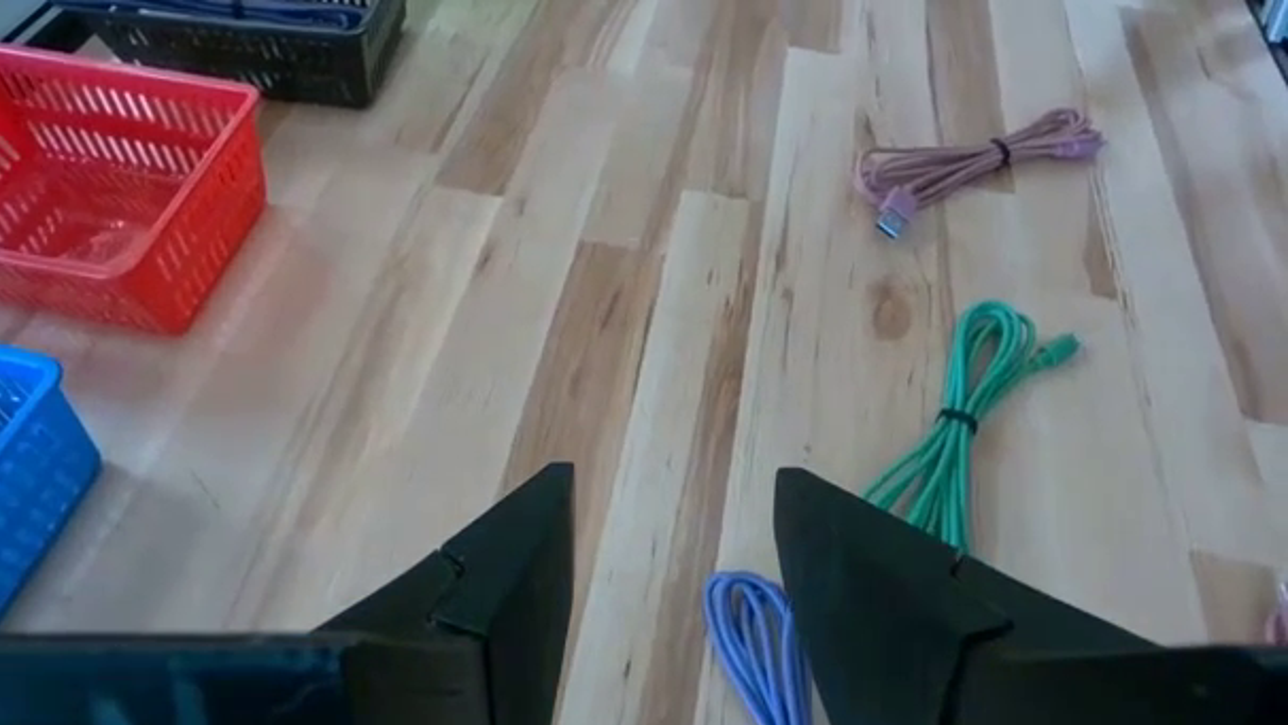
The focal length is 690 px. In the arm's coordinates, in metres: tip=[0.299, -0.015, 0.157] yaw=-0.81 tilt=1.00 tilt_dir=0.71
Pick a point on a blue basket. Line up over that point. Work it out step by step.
Blue basket: pixel (15, 464)
Going straight down, the gripper lands at: (608, 720)
Gap right in the picture ≈ -0.194 m
Gap up in the picture ≈ 0.062 m
Picture right, in the arm's axes = (cos(yaw), sin(yaw)) = (cos(-0.81), sin(-0.81)) = (0.689, -0.724)
Picture up, in the arm's axes = (-sin(yaw), cos(yaw)) = (0.724, 0.689)
Move = gap right · picture right + gap up · picture up = -0.194 · (0.689, -0.724) + 0.062 · (0.724, 0.689) = (-0.089, 0.183) m
Goal = tip + move = (0.299, -0.015) + (-0.089, 0.183) = (0.210, 0.168) m
Length of the move = √((-0.089)² + 0.183²) = 0.203 m
Lined up already (within 0.02 m)? 0.203 ≥ 0.02, so no
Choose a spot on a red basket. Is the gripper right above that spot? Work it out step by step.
Red basket: pixel (94, 162)
Going straight down, the gripper lands at: (608, 720)
Gap right in the picture ≈ -0.262 m
Gap up in the picture ≈ 0.245 m
Picture right, in the arm's axes = (cos(yaw), sin(yaw)) = (cos(-0.81), sin(-0.81)) = (0.689, -0.724)
Picture up, in the arm's axes = (-sin(yaw), cos(yaw)) = (0.724, 0.689)
Move = gap right · picture right + gap up · picture up = -0.262 · (0.689, -0.724) + 0.245 · (0.724, 0.689) = (-0.003, 0.358) m
Goal = tip + move = (0.299, -0.015) + (-0.003, 0.358) = (0.296, 0.343) m
Length of the move = √((-0.003)² + 0.358²) = 0.358 m
Lined up (within 0.02 m)? 0.358 ≥ 0.02, so no
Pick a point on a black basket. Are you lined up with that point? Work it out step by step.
Black basket: pixel (307, 64)
Going straight down, the gripper lands at: (608, 720)
Gap right in the picture ≈ -0.164 m
Gap up in the picture ≈ 0.299 m
Picture right, in the arm's axes = (cos(yaw), sin(yaw)) = (cos(-0.81), sin(-0.81)) = (0.689, -0.724)
Picture up, in the arm's axes = (-sin(yaw), cos(yaw)) = (0.724, 0.689)
Move = gap right · picture right + gap up · picture up = -0.164 · (0.689, -0.724) + 0.299 · (0.724, 0.689) = (0.103, 0.325) m
Goal = tip + move = (0.299, -0.015) + (0.103, 0.325) = (0.402, 0.310) m
Length of the move = √(0.103² + 0.325²) = 0.341 m
Lined up (within 0.02 m)? 0.341 ≥ 0.02, so no
